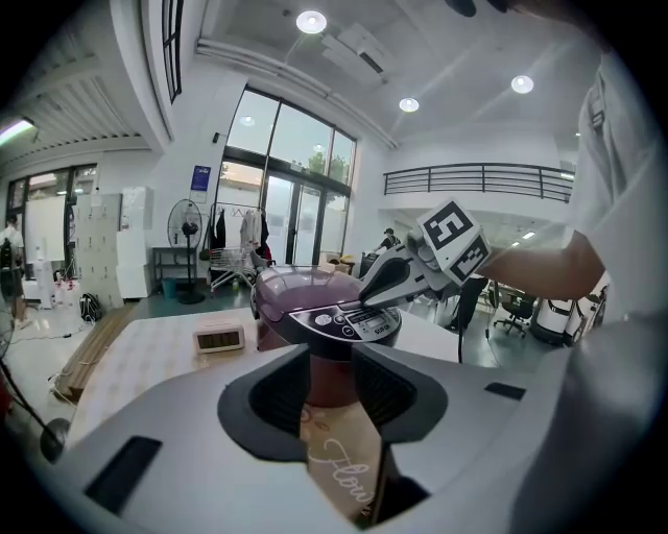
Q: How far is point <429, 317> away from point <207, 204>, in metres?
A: Roughly 4.416 m.
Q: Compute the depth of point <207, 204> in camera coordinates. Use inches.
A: It's roughly 88.8 in from the lens.
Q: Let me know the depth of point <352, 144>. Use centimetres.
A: It's roughly 422.6 cm from the lens.
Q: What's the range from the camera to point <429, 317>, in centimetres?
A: I'd say 247.4 cm.
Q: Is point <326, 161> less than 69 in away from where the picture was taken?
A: No
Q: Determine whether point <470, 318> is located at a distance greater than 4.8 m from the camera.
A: No
